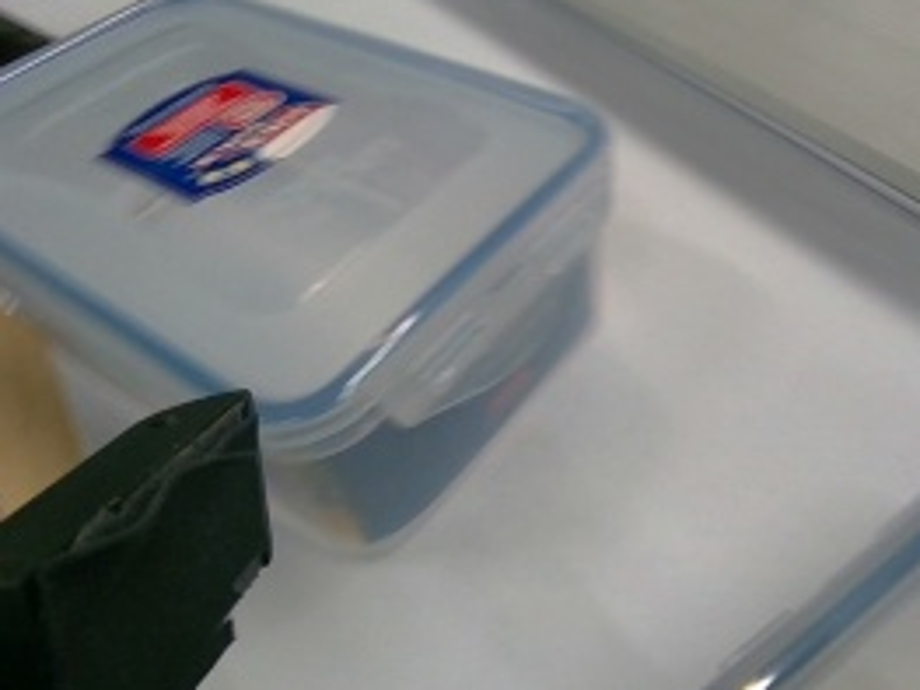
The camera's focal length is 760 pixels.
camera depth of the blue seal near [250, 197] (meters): 0.19
